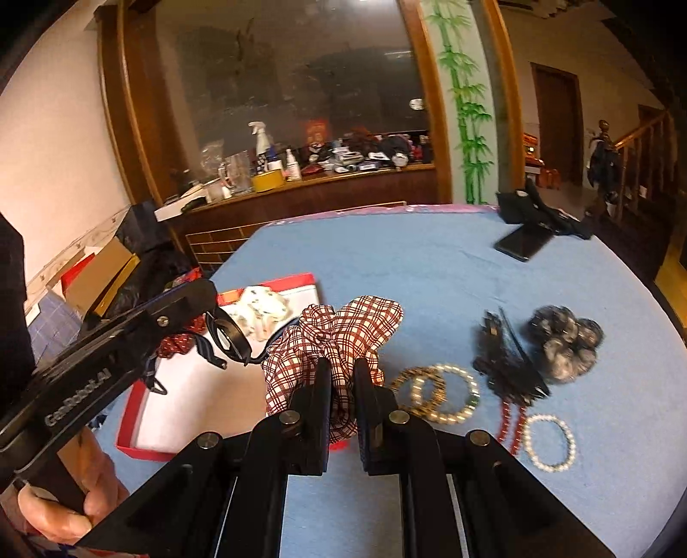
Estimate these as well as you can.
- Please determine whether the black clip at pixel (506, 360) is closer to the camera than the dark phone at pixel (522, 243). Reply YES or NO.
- YES
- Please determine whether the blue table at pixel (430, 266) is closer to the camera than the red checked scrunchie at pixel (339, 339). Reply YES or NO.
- NO
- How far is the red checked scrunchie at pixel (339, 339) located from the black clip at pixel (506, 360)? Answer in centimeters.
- 17.6 centimeters
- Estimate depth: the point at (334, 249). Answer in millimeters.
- 512 millimeters
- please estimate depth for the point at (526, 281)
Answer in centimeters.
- 32.8 centimeters
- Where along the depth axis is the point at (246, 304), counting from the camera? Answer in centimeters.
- 33.5 centimeters
